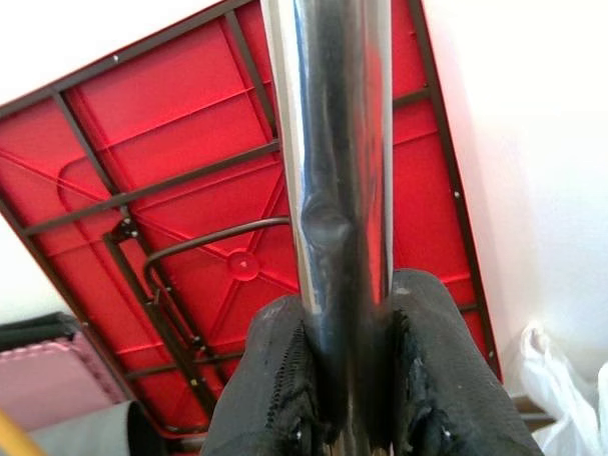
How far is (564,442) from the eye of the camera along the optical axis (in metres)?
0.702

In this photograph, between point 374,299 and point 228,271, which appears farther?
point 228,271

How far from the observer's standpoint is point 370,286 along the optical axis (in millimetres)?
66

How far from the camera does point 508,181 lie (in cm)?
72.5

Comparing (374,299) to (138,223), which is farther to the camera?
(138,223)

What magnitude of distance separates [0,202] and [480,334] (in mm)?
990

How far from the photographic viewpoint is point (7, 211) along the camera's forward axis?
0.829 metres

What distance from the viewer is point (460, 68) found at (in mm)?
646

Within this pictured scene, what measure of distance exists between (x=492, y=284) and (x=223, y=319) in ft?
1.830

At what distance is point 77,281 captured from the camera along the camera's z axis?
0.894 metres

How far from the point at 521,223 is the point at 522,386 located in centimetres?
36.1

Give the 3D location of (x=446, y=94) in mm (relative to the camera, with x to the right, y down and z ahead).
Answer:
(233, -219, 665)

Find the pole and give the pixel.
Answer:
(330, 143)

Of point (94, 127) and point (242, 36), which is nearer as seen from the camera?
point (242, 36)

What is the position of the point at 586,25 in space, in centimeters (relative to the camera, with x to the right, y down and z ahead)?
(41.3, -29.6, 59.4)

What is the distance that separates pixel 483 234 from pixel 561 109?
249 mm

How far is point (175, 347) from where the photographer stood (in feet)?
2.754

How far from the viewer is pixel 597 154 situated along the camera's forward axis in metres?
0.681
